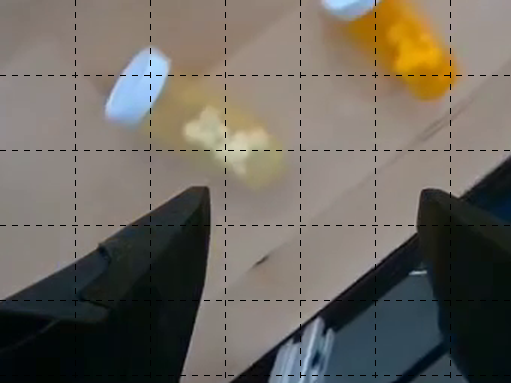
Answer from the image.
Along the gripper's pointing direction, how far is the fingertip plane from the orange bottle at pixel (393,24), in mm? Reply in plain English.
Looks like 95mm.
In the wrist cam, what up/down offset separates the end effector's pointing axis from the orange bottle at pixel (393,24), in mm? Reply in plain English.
Nudge it 28mm up.
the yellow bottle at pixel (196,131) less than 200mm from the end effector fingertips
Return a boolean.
true
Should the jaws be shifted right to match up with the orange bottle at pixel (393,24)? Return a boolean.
true
